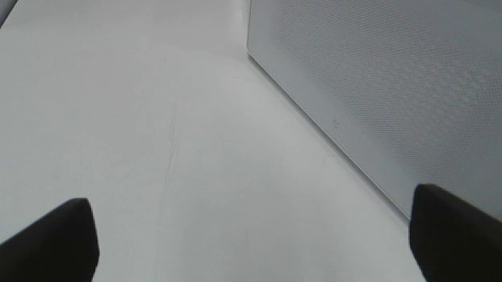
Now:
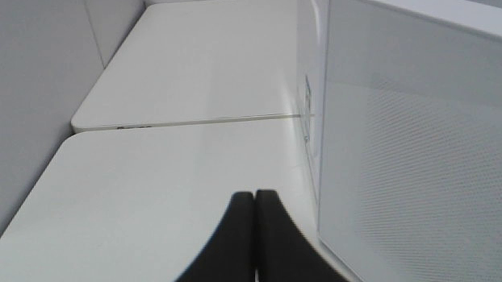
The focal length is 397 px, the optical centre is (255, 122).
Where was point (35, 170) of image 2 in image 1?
out of view
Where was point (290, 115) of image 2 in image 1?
out of view
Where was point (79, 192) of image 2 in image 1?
[58, 7]
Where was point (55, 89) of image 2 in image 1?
out of view
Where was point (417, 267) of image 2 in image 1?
[302, 59]
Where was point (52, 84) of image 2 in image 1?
out of view
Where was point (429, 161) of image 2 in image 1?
out of view
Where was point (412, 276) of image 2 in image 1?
[298, 66]
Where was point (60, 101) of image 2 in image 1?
out of view
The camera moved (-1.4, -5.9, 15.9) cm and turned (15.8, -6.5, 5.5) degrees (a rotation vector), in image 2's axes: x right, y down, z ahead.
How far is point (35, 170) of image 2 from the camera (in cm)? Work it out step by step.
In image 1: out of view, so can't triangulate
Depth ≈ 52.5 cm
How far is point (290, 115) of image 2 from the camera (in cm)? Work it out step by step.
In image 1: out of view, so can't triangulate
Depth ≈ 60.2 cm
